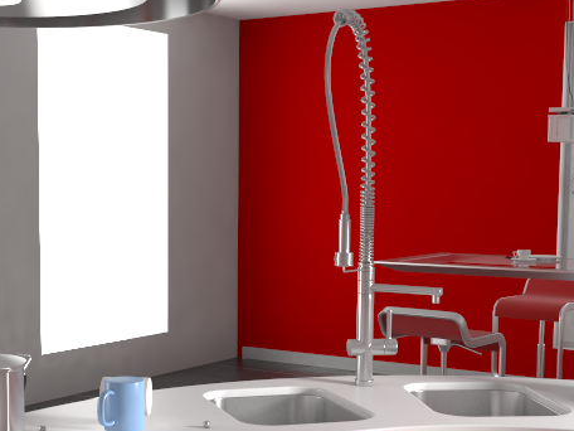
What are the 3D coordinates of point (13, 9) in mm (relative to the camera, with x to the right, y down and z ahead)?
(-420, -315, 1716)

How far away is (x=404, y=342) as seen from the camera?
7984mm

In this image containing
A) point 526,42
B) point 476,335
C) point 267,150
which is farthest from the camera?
point 267,150

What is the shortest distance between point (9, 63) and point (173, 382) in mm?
2436

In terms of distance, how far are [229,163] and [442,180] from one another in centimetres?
170

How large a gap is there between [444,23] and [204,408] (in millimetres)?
5706

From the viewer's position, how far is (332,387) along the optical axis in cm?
279

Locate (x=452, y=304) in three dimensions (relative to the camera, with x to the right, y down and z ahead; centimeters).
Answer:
(114, 62, 779)

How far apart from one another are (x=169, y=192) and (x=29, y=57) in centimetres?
161

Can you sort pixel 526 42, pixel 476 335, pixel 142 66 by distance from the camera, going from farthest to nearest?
pixel 142 66 > pixel 526 42 > pixel 476 335

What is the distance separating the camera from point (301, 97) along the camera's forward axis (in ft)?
27.5

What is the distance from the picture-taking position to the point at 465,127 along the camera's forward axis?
304 inches

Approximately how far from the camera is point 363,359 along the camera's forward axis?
2.81m

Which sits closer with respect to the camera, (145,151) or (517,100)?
(517,100)

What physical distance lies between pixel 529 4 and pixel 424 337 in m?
3.41

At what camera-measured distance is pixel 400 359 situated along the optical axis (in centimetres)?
800

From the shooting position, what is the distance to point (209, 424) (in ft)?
7.57

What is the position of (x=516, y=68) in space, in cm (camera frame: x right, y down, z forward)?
(150, -95, 754)

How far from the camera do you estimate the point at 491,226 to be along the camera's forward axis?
25.1ft

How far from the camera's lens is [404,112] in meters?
7.96

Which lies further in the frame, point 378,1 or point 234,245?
point 234,245

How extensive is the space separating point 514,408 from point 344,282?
536 centimetres
